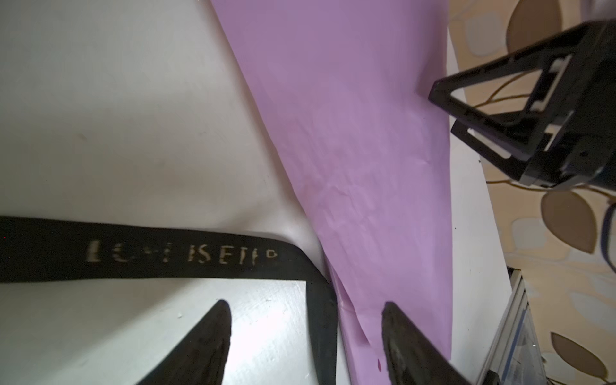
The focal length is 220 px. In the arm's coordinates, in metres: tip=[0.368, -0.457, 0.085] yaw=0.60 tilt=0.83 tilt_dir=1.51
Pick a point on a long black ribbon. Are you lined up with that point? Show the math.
Long black ribbon: at (63, 255)
Going straight down, the gripper lands at: (254, 286)
Error right in the image ≈ -0.090 m
Error up in the image ≈ 0.024 m
Image right, in the arm's axes = (cos(yaw), sin(yaw)) = (cos(0.60), sin(0.60)) = (0.825, 0.565)
Image up, in the arm's axes = (-sin(yaw), cos(yaw)) = (-0.565, 0.825)
Move = error right × image right + error up × image up = -0.090 × (0.825, 0.565) + 0.024 × (-0.565, 0.825) = (-0.088, -0.031) m
New position = tip + move = (0.368, -0.457) + (-0.088, -0.031) = (0.280, -0.488) m
Distance to move = √((-0.088)² + (-0.031)²) = 0.093 m
Lined up (within 0.02 m)? 0.093 ≥ 0.02, so no
